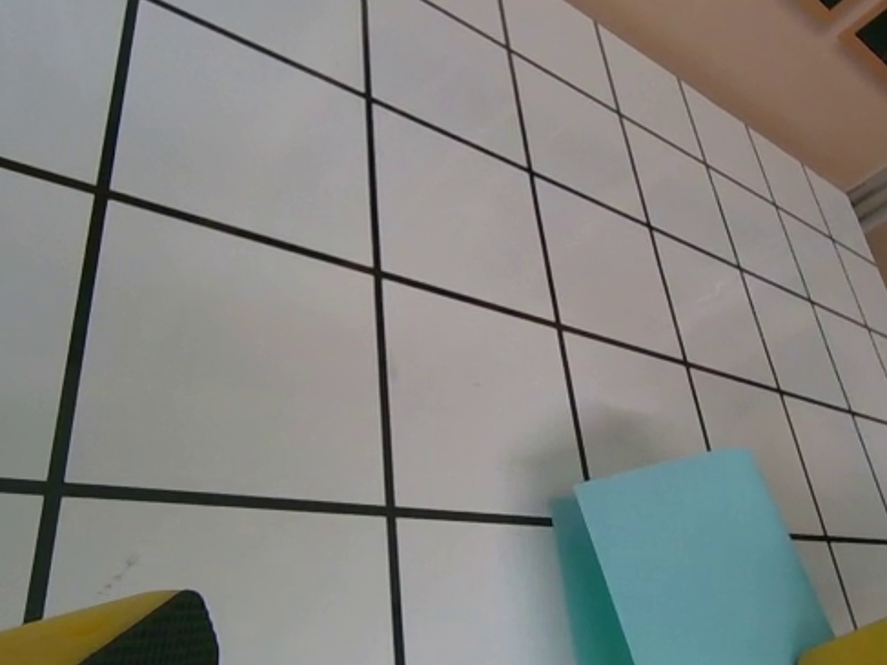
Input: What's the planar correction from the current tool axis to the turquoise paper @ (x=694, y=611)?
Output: right: 0.051 meters, down: 0.122 meters
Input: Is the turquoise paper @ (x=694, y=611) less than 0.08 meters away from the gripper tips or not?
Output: no
